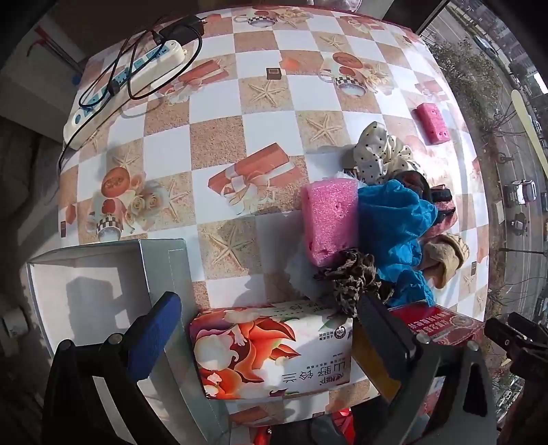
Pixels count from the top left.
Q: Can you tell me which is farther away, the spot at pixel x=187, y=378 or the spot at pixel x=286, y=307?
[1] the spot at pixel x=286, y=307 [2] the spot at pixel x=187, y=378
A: 1
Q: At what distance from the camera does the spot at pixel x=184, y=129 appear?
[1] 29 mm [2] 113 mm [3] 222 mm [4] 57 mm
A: 3
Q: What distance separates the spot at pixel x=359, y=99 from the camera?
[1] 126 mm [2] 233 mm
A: 2
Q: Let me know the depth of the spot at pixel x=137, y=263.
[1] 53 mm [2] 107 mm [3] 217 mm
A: 3
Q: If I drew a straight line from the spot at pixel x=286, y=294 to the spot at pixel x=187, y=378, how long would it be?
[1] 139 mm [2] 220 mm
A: 1
